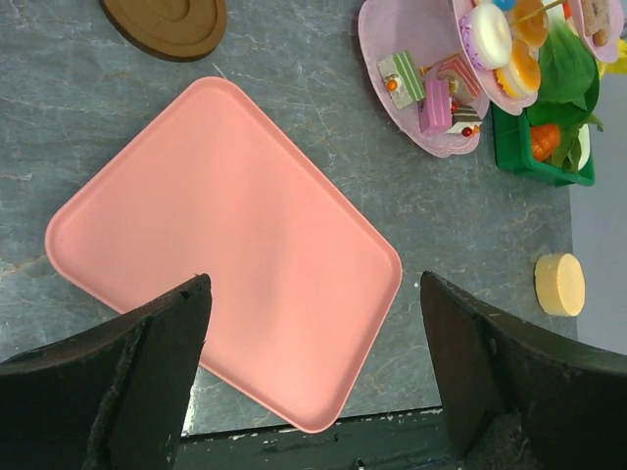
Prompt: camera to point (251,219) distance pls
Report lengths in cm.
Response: It's about 36.6 centimetres away.

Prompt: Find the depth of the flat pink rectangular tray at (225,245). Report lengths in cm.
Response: Around 34.8 centimetres.

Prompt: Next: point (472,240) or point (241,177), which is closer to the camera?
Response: Looks like point (241,177).

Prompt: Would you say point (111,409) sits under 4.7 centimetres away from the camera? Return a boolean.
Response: False

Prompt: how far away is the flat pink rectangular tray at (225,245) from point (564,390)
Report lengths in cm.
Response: Close to 31.3 centimetres.

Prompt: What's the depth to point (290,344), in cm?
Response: It's about 37.4 centimetres away.

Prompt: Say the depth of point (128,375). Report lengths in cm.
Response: That's 8.8 centimetres.

